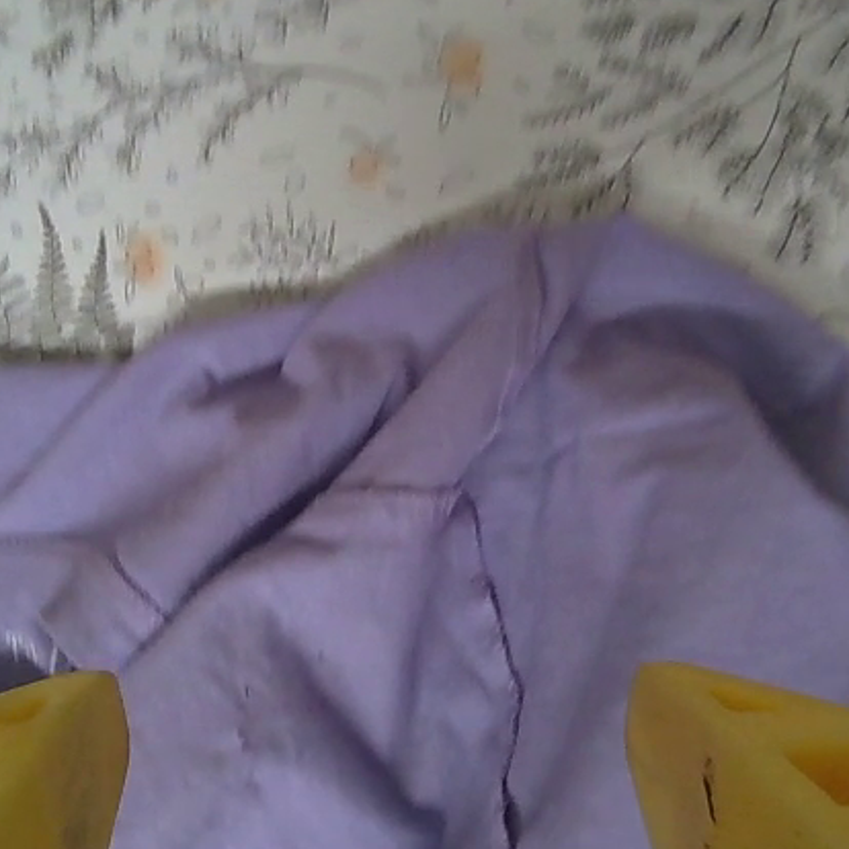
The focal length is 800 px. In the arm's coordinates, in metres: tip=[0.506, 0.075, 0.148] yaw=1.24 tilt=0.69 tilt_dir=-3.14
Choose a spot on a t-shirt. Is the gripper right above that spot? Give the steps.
T-shirt: pixel (484, 585)
Where the gripper would land: (498, 626)
Gap right in the image ≈ -0.003 m
Gap up in the image ≈ 0.011 m
Image right, in the arm's axes = (cos(yaw), sin(yaw)) = (cos(1.24), sin(1.24)) = (0.325, 0.946)
Image up, in the arm's axes = (-sin(yaw), cos(yaw)) = (-0.946, 0.325)
Move = gap right × image right + gap up × image up = -0.003 × (0.325, 0.946) + 0.011 × (-0.946, 0.325) = (-0.011, 0.001) m
Goal = tip + move = (0.506, 0.075) + (-0.011, 0.001) = (0.495, 0.076) m
Distance to move = √((-0.011)² + 0.001²) = 0.011 m
Lined up (within 0.02 m)? 0.011 < 0.02, so yes
